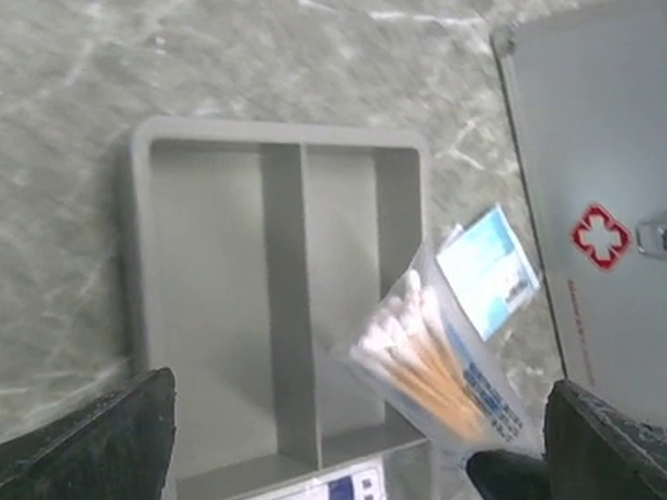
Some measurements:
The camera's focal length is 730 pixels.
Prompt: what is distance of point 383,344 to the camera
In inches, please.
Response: about 9.9 inches

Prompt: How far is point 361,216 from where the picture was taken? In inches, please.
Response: about 14.5 inches

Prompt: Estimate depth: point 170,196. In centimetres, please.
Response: about 30.8 centimetres

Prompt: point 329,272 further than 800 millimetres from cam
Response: no

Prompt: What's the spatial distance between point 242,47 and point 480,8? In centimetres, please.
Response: about 16.1 centimetres

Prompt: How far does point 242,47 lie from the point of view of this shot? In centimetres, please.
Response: about 32.9 centimetres

